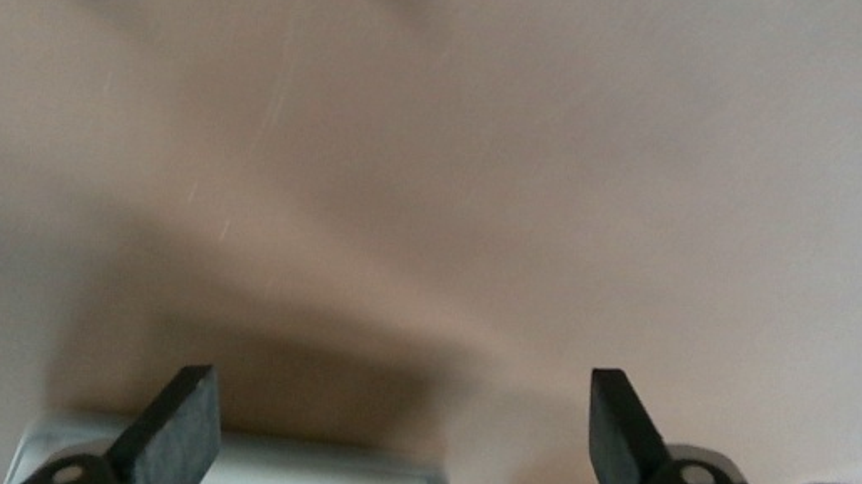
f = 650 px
Input: Robot, how far are your fingertips from the drawer at 355,481?
Output: 337 millimetres
